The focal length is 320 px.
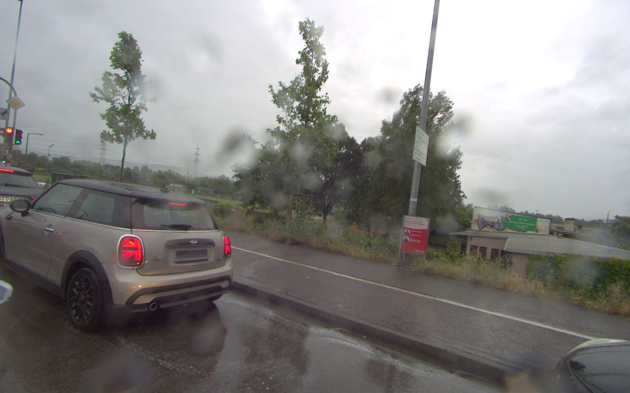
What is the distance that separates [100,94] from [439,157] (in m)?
30.7

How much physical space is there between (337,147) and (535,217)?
160 ft

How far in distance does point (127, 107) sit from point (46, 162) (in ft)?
22.2

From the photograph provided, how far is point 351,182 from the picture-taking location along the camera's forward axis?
3836 cm

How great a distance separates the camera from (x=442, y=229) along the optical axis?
54.4 meters

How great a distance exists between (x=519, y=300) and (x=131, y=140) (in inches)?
747

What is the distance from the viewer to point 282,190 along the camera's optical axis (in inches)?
1922

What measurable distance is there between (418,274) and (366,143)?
3310 centimetres

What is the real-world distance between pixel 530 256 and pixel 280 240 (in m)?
13.8

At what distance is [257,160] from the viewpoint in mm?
48262

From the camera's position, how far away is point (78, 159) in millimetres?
20336

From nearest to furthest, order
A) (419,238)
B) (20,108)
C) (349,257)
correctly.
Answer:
(419,238) → (349,257) → (20,108)

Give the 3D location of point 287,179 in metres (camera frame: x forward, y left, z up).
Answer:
(41.37, 3.69, 3.21)

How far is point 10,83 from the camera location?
74.2ft

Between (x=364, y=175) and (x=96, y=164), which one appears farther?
(x=364, y=175)

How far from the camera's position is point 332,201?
41.8m

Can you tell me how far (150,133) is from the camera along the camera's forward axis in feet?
56.0

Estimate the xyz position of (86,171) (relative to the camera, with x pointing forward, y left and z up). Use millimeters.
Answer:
(20624, 14647, 2090)

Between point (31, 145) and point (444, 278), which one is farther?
point (31, 145)

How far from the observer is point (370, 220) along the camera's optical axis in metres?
35.8

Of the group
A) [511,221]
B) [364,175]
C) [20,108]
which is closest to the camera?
[20,108]

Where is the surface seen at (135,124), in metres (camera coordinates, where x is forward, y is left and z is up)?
(16.33, 9.13, 3.93)

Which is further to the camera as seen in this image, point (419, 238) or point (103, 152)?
point (103, 152)
